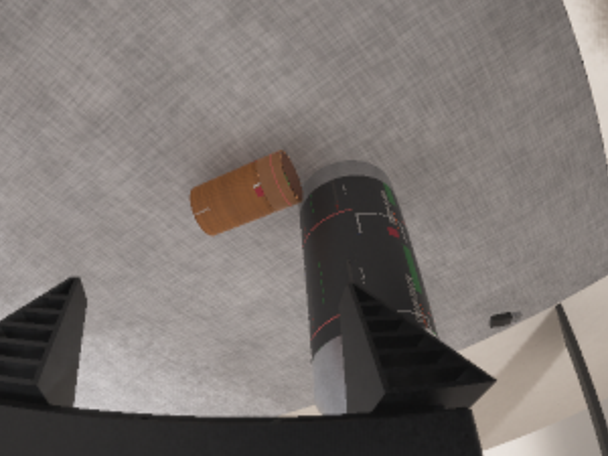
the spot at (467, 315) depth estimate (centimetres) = 42.4
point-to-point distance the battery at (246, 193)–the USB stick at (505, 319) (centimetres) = 30.4
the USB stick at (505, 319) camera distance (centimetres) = 42.2
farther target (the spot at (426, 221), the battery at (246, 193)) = spot at (426, 221)
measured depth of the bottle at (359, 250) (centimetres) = 23.3
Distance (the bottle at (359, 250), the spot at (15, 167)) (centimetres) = 22.7
